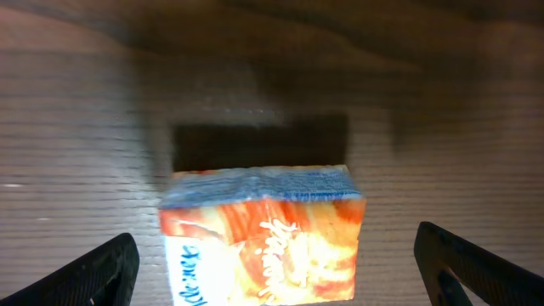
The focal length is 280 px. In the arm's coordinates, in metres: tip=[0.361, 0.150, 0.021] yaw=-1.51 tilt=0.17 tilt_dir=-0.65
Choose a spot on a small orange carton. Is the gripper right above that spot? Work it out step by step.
Small orange carton: at (264, 234)
Spot straight below the gripper: (268, 249)
Gap right in the picture: about -0.002 m
Gap up in the picture: about 0.006 m
Picture right, in the arm's axes = (cos(yaw), sin(yaw)) = (cos(-1.51), sin(-1.51)) = (0.061, -0.998)
Picture up, in the arm's axes = (-sin(yaw), cos(yaw)) = (0.998, 0.061)
Move = gap right * picture right + gap up * picture up = -0.002 * (0.061, -0.998) + 0.006 * (0.998, 0.061) = (0.006, 0.002) m
Goal = tip + move = (0.361, 0.150) + (0.006, 0.002) = (0.367, 0.152) m
Distance to move = sqrt(0.006^2 + 0.002^2) = 0.006 m
Lined up (within 0.02 m)? 0.006 < 0.02, so yes
